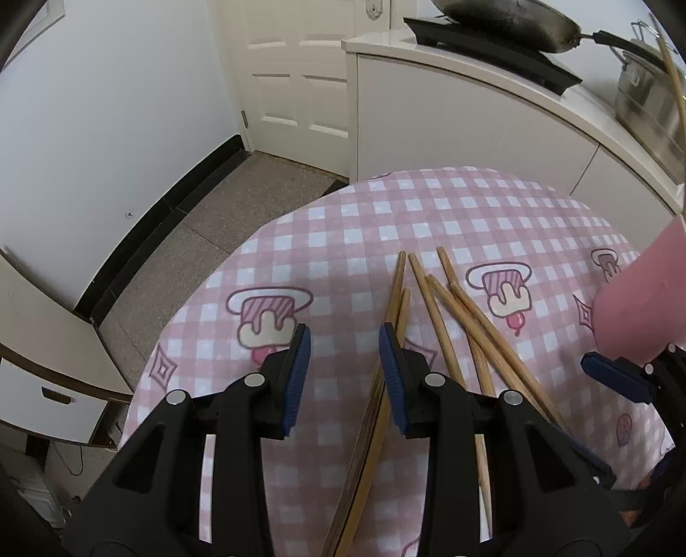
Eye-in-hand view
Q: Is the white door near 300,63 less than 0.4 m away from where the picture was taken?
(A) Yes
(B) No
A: B
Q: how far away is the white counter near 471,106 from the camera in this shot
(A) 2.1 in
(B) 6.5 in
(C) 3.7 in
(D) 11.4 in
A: D
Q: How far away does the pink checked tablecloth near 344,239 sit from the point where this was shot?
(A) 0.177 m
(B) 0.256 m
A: A
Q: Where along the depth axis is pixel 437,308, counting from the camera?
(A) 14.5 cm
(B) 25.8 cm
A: A
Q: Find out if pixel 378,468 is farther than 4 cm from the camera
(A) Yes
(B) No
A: A
